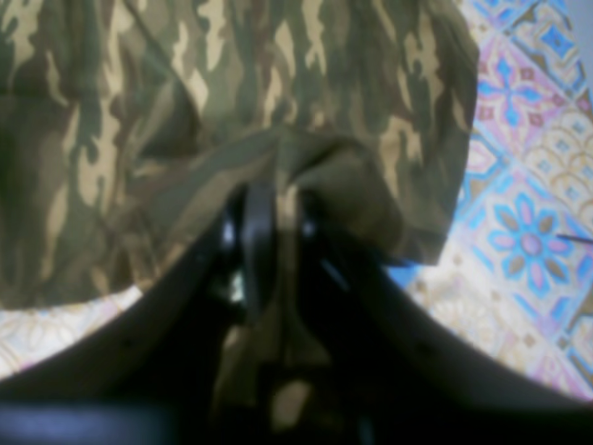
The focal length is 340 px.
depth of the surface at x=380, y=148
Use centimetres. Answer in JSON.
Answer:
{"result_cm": 25.5}
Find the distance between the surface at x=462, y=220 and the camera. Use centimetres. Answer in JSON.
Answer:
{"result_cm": 25.9}
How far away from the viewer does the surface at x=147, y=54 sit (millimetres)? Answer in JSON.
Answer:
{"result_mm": 217}
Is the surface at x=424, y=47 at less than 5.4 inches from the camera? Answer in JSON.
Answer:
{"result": false}
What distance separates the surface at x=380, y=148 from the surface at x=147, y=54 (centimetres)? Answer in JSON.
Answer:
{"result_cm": 17.4}
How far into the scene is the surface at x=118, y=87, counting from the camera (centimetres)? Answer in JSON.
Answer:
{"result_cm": 20.9}
